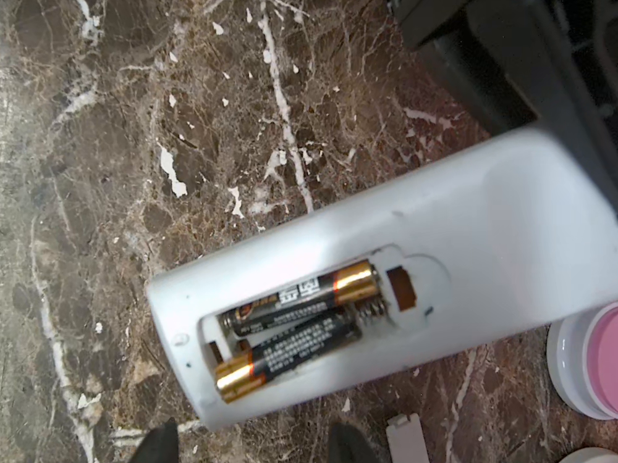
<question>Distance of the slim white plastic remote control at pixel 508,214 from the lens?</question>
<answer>11.5 centimeters</answer>
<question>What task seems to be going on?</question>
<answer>Changing the batteries in a remote</answer>
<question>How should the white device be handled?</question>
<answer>Hold its sides, keeping it open side up</answer>
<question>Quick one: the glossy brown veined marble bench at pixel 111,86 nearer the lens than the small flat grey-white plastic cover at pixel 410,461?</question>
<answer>Yes</answer>
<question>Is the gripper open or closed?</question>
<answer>The gripper looks open, with its dark fingertips apart at the bottom edge.</answer>
